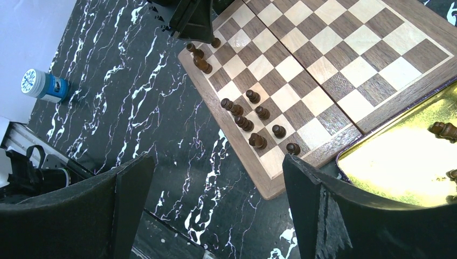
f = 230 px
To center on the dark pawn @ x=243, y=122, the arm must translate right.
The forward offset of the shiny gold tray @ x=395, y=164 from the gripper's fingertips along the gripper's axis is 0.059 m.
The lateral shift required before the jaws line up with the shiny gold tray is 0.202 m to the right.
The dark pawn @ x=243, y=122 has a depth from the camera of 0.302 m.
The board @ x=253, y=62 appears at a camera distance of 0.346 m.
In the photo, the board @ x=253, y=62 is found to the right of the gripper.
